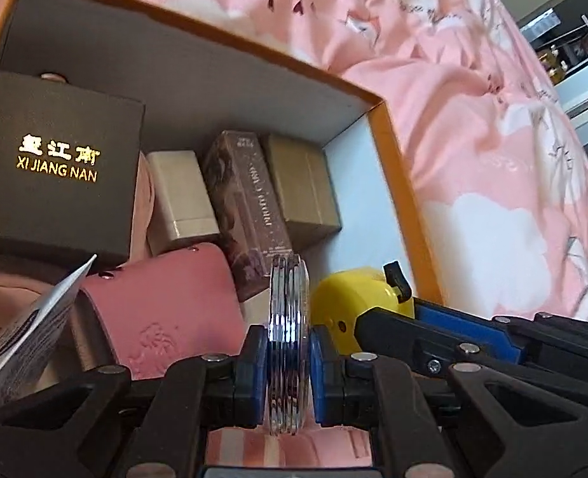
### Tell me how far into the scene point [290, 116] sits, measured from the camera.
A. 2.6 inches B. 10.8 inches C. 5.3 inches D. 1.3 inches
B.

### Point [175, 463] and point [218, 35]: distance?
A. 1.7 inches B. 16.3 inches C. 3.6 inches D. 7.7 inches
D.

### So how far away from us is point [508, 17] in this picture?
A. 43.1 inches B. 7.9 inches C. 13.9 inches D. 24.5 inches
A.

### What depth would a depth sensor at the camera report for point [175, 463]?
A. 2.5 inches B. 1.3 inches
A.

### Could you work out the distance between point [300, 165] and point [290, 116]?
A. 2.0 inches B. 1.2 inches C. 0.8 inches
B.

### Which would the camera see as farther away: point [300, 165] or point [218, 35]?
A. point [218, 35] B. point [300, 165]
B.

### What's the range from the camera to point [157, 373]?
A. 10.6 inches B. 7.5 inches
B.

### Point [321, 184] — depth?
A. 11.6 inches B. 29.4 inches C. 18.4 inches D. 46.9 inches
A.

